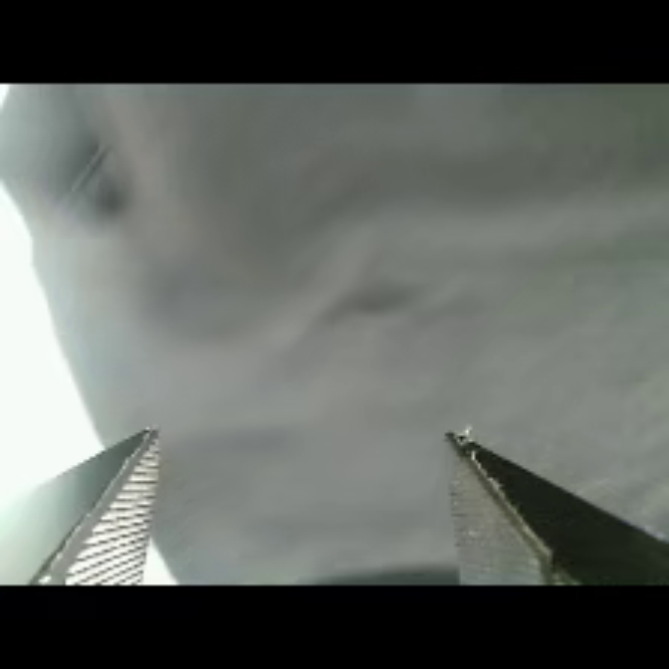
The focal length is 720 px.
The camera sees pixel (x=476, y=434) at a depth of 26.0 cm.
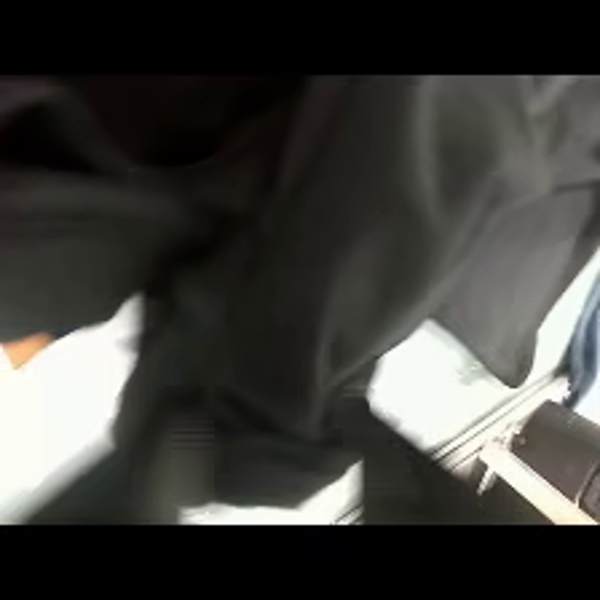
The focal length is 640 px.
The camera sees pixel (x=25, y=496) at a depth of 19.7 cm.
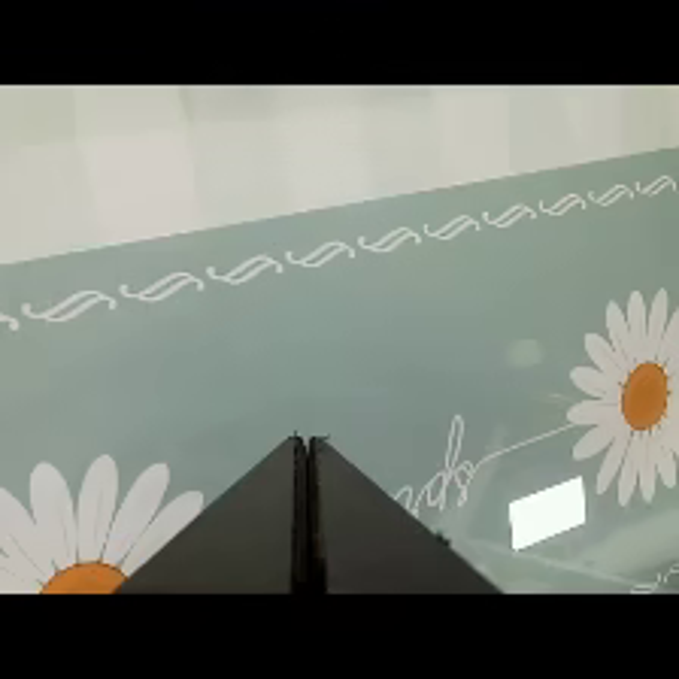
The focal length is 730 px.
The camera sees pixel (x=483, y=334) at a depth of 35.0 cm.
